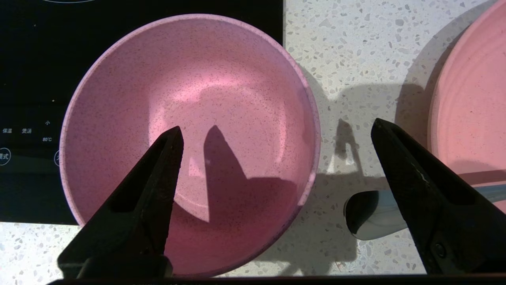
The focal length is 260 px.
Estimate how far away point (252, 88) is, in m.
0.152
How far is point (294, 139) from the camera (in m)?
0.139
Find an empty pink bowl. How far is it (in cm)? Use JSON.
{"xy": [221, 79], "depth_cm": 15.6}
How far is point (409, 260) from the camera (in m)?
0.138
